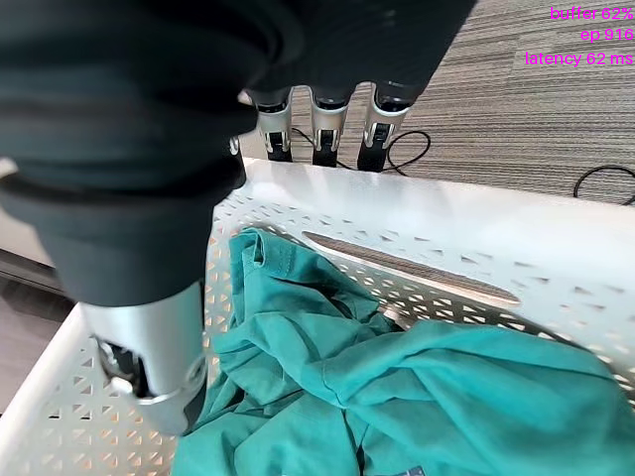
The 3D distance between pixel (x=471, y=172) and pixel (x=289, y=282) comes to 65.2 cm.
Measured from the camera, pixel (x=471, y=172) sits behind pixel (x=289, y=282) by 48.8 cm.
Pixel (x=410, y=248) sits 12.8 cm from the camera.
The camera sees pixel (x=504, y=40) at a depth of 80.4 cm.
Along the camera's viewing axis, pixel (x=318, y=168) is 14.3 cm out.
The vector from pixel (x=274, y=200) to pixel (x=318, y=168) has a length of 3.3 cm.
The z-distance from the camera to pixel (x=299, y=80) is 7.7 cm.
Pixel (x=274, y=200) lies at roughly 16.4 cm from the camera.
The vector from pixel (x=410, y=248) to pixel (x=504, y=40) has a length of 98.7 cm.
